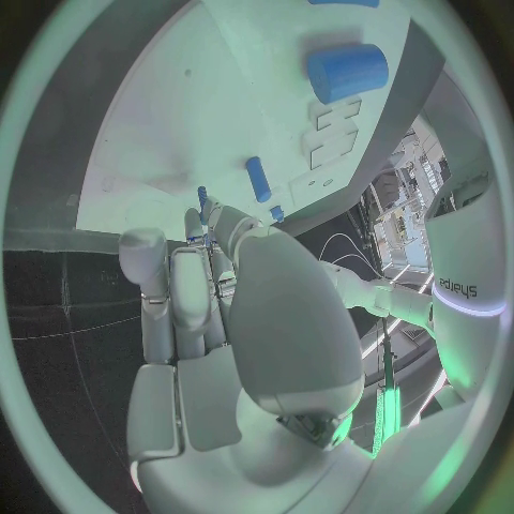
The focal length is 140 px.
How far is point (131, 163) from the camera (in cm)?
9.5
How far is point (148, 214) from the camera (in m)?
0.172
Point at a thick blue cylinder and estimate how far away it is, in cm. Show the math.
Position in the image: (261, 187)
Edge pixels: (251, 158), (265, 201)
Size in the image = √((265 − 251)² + (201 − 158)²) = 45 px
True size ≈ 4.5 cm
Distance from the camera = focal length × true size ÷ size in the image = 140 × 4.5 ÷ 45 = 14.0 cm
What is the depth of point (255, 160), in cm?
14.8
